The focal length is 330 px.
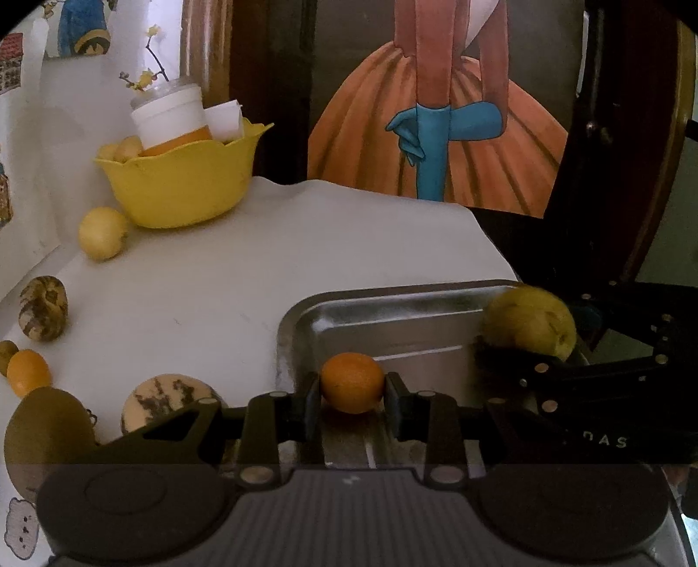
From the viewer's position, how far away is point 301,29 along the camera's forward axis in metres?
0.453

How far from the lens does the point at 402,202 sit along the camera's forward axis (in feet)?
1.390

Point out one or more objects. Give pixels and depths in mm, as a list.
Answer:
- yellow bowl (183, 188): 272 mm
- small orange fruit (352, 382): 145 mm
- painted panel (436, 131): 591 mm
- white table (262, 253): 290 mm
- metal tray (306, 314): 213 mm
- lemon (103, 233): 244 mm

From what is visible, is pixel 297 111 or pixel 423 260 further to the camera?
pixel 297 111

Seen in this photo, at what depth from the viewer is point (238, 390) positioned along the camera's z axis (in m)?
0.173

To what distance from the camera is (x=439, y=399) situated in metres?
0.102

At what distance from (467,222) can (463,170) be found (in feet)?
1.063

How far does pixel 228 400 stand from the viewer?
6.57 inches

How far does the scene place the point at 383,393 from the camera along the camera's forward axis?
0.150 metres

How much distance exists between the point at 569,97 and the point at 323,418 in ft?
2.714

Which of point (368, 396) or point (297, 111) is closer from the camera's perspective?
point (368, 396)

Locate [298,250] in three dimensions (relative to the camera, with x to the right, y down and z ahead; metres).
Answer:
(-0.050, -0.049, 0.299)

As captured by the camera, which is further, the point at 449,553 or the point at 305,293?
the point at 305,293

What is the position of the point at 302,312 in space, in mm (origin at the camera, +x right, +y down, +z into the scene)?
(-33, 7, 213)

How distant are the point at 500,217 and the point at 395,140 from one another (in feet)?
1.050

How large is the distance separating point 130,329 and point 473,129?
691 mm

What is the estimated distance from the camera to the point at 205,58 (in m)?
0.315

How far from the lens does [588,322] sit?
0.532ft
